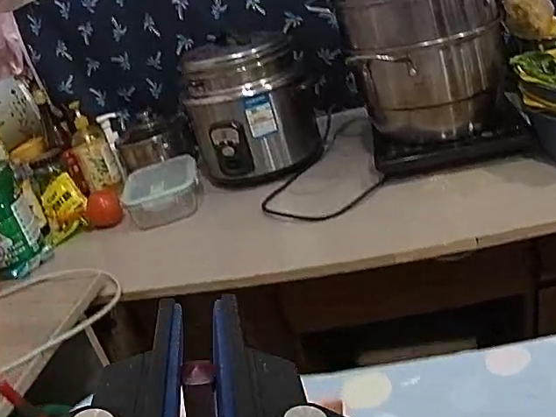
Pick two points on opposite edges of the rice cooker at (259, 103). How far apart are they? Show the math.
True span: about 24.7 cm
Opposite edges: (191, 126), (312, 86)
Apparent span = sqrt((312 - 191)^2 + (126 - 86)^2) = 127 px
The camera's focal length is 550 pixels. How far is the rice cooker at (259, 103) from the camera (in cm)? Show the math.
Depth = focal length * true span / apparent span = 550 * 24.7 / 127 = 107.0 cm
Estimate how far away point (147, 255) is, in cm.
92.3
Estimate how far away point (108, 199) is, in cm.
109.1
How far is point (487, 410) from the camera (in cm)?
42.7
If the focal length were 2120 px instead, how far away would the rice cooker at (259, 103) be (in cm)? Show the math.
Depth = focal length * true span / apparent span = 2120 * 24.7 / 127 = 412.3 cm
